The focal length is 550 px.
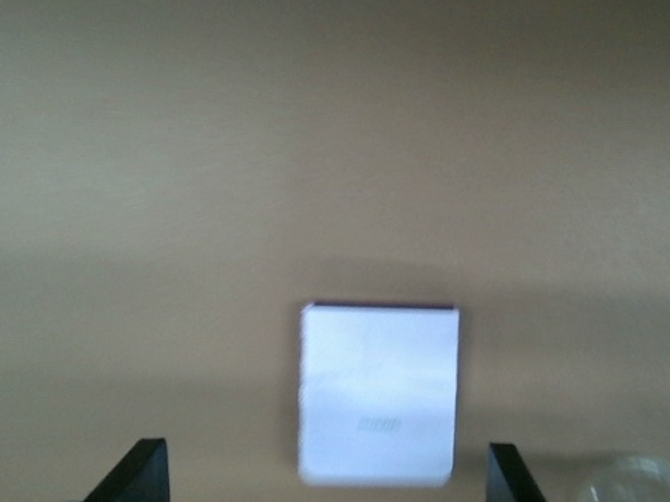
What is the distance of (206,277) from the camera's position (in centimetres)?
27.5

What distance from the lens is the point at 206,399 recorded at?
0.28m

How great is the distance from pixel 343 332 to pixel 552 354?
0.346 feet

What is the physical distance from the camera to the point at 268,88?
0.27 meters

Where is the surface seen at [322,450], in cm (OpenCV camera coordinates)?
(-0.6, 9.6, 26.3)

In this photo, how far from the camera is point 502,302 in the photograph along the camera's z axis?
0.27 metres

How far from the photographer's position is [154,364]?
0.911 ft

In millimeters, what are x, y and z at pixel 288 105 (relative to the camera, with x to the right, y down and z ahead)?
(-23, -72, 271)

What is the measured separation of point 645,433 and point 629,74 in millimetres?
180

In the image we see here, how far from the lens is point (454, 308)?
0.27m

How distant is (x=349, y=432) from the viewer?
26.1 centimetres

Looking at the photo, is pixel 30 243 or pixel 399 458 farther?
pixel 30 243

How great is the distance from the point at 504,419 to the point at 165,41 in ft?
0.83

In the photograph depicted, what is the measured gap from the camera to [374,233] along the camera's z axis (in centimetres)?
27.0

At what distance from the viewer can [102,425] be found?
11.01 inches

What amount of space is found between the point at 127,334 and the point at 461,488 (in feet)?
0.61

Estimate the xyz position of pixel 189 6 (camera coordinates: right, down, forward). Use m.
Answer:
(-0.071, -0.120, 0.273)

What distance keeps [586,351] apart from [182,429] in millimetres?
206

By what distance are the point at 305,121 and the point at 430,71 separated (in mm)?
66
